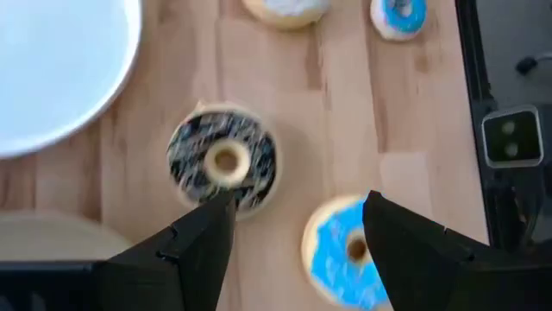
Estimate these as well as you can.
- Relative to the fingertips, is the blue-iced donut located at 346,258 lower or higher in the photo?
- lower
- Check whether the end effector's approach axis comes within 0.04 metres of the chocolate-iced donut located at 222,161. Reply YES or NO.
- NO
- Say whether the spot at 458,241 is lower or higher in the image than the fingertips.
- lower
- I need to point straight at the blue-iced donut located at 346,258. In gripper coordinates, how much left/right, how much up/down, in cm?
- 3.8 centimetres right, 8.1 centimetres down
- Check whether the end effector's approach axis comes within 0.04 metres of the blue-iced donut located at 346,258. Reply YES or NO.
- NO
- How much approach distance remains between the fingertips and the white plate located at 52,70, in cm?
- 11.7 centimetres
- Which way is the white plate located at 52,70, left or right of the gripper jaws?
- left
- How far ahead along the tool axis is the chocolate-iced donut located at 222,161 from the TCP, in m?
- 0.089 metres
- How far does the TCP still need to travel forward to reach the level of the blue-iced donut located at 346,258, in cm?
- 6.7 centimetres
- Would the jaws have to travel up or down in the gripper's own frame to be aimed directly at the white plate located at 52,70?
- up
